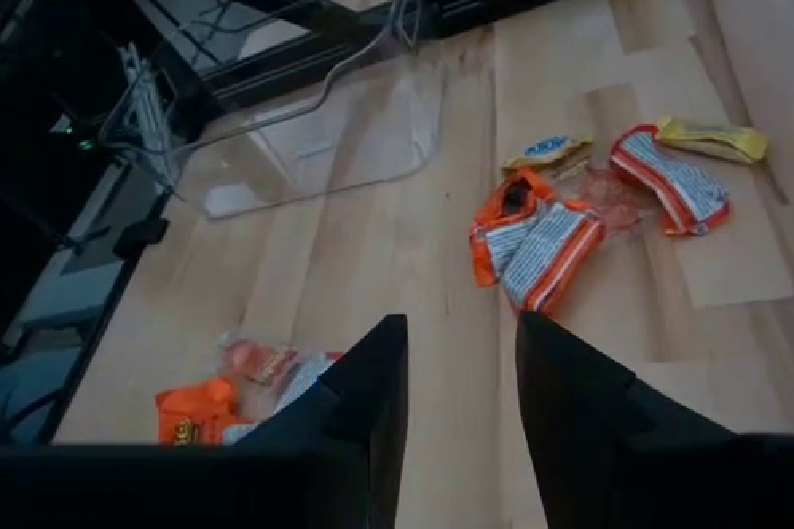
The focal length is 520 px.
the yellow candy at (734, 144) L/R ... Right
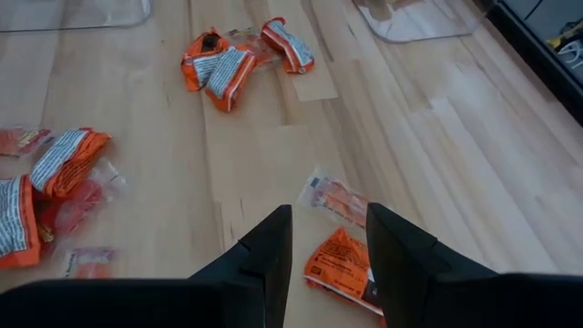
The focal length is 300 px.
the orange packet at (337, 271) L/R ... Right
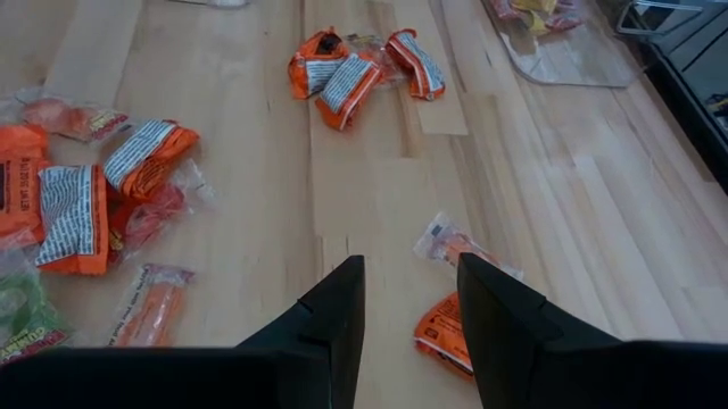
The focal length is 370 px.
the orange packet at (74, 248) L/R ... Left
